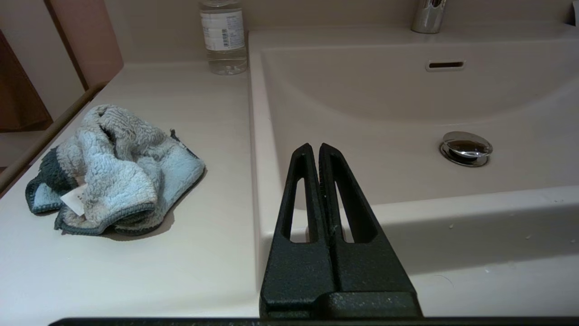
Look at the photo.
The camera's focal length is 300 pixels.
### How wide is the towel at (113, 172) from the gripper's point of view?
4.4 inches

